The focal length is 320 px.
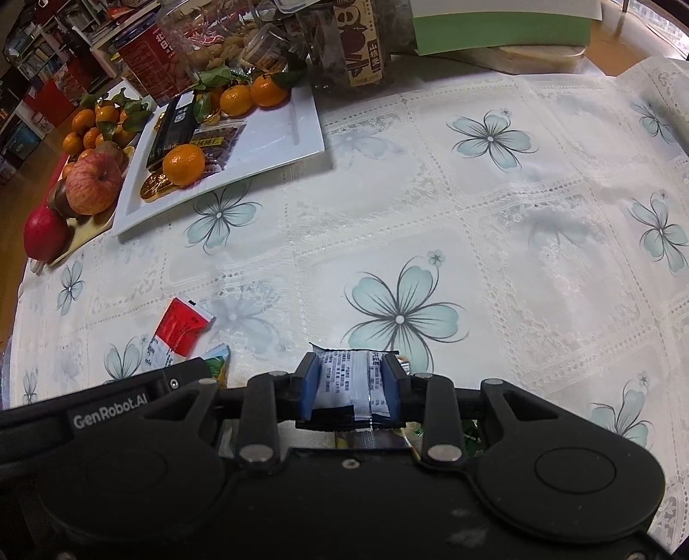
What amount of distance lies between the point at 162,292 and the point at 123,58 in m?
0.36

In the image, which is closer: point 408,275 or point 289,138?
point 408,275

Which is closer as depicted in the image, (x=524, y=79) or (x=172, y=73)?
(x=524, y=79)

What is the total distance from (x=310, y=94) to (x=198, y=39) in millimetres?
289

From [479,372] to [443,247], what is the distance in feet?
0.29

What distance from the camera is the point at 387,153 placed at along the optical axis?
0.854ft

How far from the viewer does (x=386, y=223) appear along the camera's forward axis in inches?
9.26

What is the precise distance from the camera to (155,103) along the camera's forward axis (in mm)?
369

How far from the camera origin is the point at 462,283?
0.21 meters

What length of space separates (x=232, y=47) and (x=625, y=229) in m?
0.54

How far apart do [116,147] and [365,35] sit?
356 mm

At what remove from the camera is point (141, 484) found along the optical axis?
3.9 cm

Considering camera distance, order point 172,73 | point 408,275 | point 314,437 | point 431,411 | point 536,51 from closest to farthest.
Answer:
point 431,411
point 314,437
point 408,275
point 536,51
point 172,73

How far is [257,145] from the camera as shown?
0.29 m

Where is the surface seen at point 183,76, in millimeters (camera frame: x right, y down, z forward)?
(-249, -301, 352)

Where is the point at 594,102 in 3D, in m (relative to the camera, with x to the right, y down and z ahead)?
(0.275, -0.205, 0.244)

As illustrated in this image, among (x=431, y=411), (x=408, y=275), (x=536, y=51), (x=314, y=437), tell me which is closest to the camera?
(x=431, y=411)

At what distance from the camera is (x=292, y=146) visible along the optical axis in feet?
0.91

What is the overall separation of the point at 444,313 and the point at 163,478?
0.19m

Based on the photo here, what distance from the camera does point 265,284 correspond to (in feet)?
0.77

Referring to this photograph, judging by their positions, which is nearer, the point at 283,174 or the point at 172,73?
the point at 283,174

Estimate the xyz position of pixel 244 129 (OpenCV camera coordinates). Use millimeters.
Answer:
(-118, -166, 308)

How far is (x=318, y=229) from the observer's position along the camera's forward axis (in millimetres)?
244
